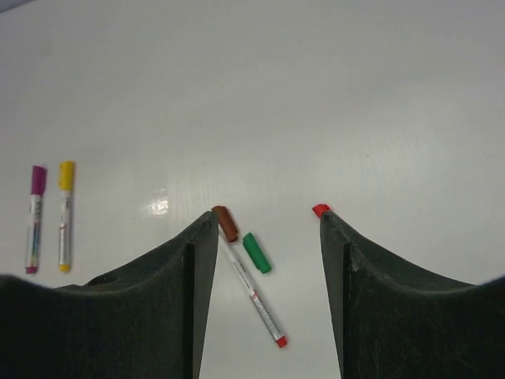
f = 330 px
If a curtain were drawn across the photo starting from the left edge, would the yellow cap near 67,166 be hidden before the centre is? yes
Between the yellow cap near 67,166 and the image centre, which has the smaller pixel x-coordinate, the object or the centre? the object
